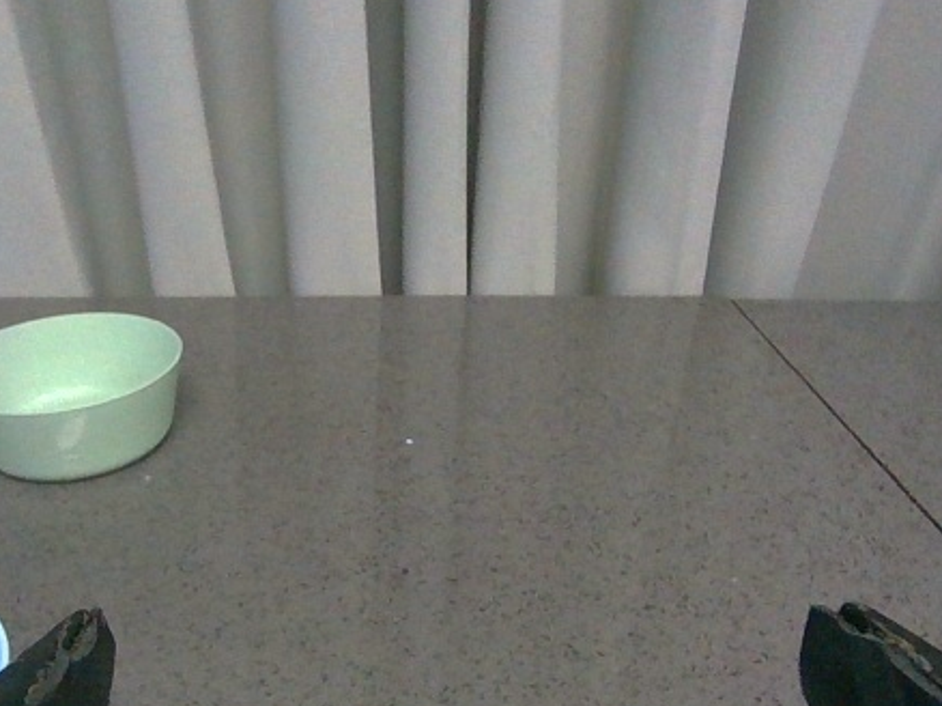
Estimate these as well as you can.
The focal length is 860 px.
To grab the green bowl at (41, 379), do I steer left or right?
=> Left
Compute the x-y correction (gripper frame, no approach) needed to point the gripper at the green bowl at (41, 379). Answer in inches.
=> Left: 7.4 inches, down: 5.6 inches
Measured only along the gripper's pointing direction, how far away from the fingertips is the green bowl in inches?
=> Roughly 13.8 inches
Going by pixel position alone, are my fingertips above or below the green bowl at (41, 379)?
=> Below
